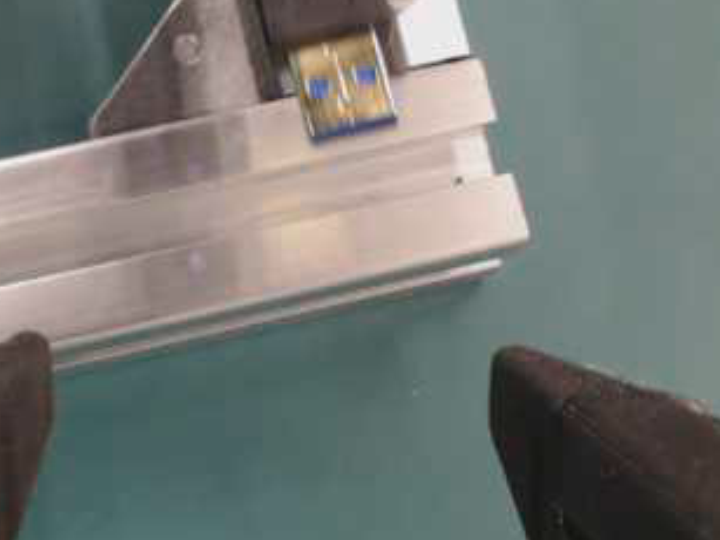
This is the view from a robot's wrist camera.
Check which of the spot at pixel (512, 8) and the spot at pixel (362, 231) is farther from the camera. Seen from the camera, of the spot at pixel (512, 8) and the spot at pixel (362, 231) the further one is the spot at pixel (512, 8).
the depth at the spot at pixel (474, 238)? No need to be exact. In this image, the depth of the spot at pixel (474, 238) is roughly 0.23m.
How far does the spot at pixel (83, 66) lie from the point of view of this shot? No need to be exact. In this image, the depth of the spot at pixel (83, 66) is roughly 0.25m.
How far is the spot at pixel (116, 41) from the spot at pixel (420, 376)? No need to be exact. The spot at pixel (420, 376) lies at a distance from the spot at pixel (116, 41) of about 0.08m.
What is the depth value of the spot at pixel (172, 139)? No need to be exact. The distance between the camera and the spot at pixel (172, 139) comes out to 0.22m.
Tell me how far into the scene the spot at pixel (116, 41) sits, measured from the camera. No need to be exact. The camera is separated from the spot at pixel (116, 41) by 0.25m.
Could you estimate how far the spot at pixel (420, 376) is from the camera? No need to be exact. The estimated depth of the spot at pixel (420, 376) from the camera is 0.25m.
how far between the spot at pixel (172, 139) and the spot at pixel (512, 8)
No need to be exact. The direct distance between the spot at pixel (172, 139) and the spot at pixel (512, 8) works out to 0.08m.
